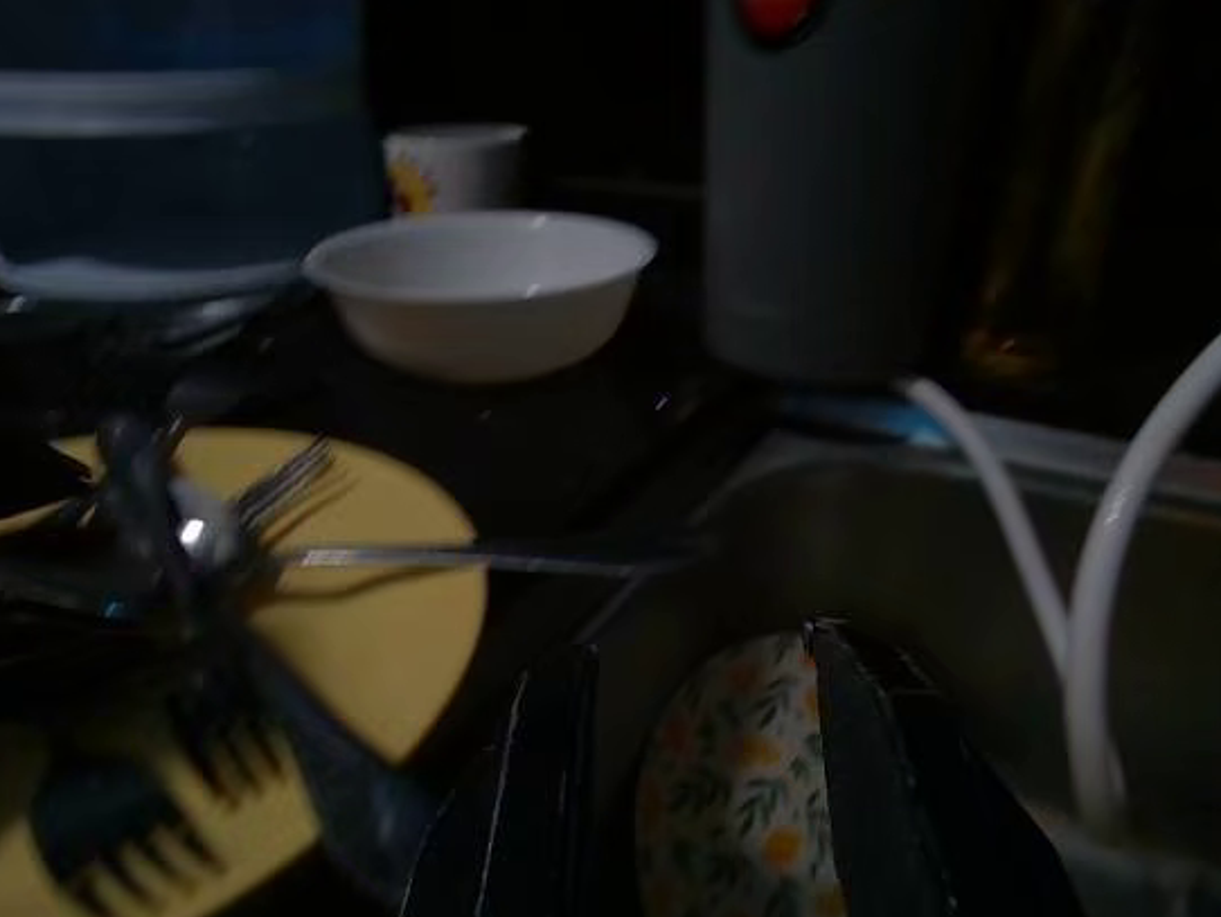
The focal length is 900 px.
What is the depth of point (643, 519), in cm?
33.3
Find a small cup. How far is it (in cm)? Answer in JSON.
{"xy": [447, 165], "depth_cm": 50.2}
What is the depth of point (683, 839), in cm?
34.8
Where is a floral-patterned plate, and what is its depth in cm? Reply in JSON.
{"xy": [742, 902], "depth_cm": 35.0}
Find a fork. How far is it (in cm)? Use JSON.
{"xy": [102, 812], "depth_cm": 16.4}
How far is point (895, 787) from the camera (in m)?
0.079
